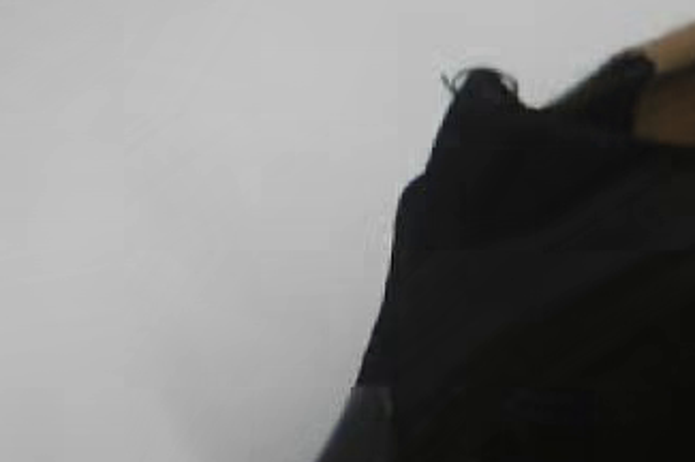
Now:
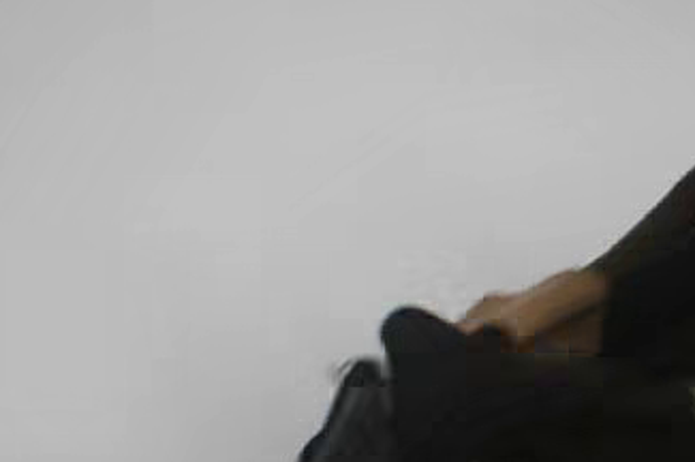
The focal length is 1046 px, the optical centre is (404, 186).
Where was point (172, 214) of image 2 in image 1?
[165, 68]
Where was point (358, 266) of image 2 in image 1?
[373, 119]
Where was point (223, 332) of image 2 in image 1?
[227, 192]
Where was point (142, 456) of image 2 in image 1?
[143, 325]
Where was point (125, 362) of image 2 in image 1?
[119, 225]
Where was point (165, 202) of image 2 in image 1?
[157, 54]
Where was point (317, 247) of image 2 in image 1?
[327, 99]
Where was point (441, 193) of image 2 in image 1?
[462, 39]
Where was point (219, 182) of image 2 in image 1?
[215, 33]
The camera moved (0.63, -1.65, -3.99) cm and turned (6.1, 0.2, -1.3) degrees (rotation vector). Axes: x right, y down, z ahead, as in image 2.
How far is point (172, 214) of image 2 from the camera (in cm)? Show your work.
In image 1: (165, 68)
Lens distortion: small
With the camera's turn undone = (165, 68) rotated by (-6.1, -0.2, 1.3) degrees = (164, 174)
Parallax in y = 174 − 214 = -40 px
Pixels from centre = 174 − 186 = -12 px
Depth = (focal length × move down − pixels from centre × move ahead) / parallax = (1046 × (-1.65) − (-12) × (-3.99)) / (-40) = (-1725.9 − 47.88) / (-40) = -1773.78 / (-40) = 44.3 cm
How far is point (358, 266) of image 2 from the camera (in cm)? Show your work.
In image 1: (373, 119)
Lens distortion: small
With the camera's turn undone = (373, 119) rotated by (-6.1, -0.2, 1.3) degrees = (370, 230)
Parallax in y = 230 − 266 = -36 px
Pixels from centre = 230 − 186 = 44 px
Depth = (focal length × move down − pixels from centre × move ahead) / parallax = (1046 × (-1.65) − 44 × (-3.99)) / (-36) = (-1725.9 − (-175.56)) / (-36) = -1550.34 / (-36) = 43.1 cm
